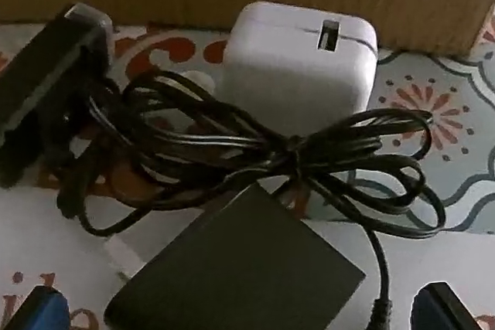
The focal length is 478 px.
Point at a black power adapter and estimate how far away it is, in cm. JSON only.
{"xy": [240, 316], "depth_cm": 9.8}
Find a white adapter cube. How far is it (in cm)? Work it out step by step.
Position in the image: (305, 68)
Edges: (223, 57), (373, 86)
Apparent size = sqrt((373 - 223)^2 + (86 - 57)^2) = 153 px
Real size: about 4.2 cm
Distance from the camera = focal length * real size / apparent size = 478 * 4.2 / 153 = 13.1 cm
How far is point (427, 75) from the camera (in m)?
0.184
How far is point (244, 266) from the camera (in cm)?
10.5
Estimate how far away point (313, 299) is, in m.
0.103
